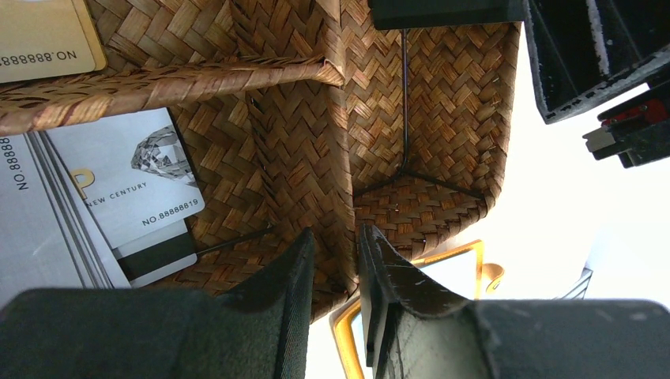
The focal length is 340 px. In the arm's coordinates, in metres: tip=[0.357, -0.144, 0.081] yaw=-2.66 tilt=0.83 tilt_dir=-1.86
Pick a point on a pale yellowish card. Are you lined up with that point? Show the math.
Pale yellowish card: at (96, 45)
Where the gripper would land if it went straight down: (340, 233)
Gap right in the image ≈ -0.072 m
Gap up in the image ≈ 0.076 m
Image right, in the arm's axes = (cos(yaw), sin(yaw)) = (cos(-2.66), sin(-2.66)) = (-0.886, -0.463)
Image up, in the arm's axes = (-sin(yaw), cos(yaw)) = (0.463, -0.886)
Move = gap right × image right + gap up × image up = -0.072 × (-0.886, -0.463) + 0.076 × (0.463, -0.886) = (0.099, -0.034) m
Target = tip + move = (0.357, -0.144) + (0.099, -0.034) = (0.456, -0.178) m
Length of the move = √(0.099² + (-0.034)²) = 0.105 m
Lined up (within 0.02 m)? 0.105 ≥ 0.02, so no
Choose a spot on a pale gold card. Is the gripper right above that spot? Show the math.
Pale gold card: at (45, 50)
Where the gripper would land if it went straight down: (340, 233)
Gap right in the image ≈ -0.087 m
Gap up in the image ≈ 0.074 m
Image right, in the arm's axes = (cos(yaw), sin(yaw)) = (cos(-2.66), sin(-2.66)) = (-0.886, -0.463)
Image up, in the arm's axes = (-sin(yaw), cos(yaw)) = (0.463, -0.886)
Move = gap right × image right + gap up × image up = -0.087 × (-0.886, -0.463) + 0.074 × (0.463, -0.886) = (0.111, -0.025) m
Target = tip + move = (0.357, -0.144) + (0.111, -0.025) = (0.468, -0.169) m
Length of the move = √(0.111² + (-0.025)²) = 0.114 m
Lined up (within 0.02 m)? 0.114 ≥ 0.02, so no
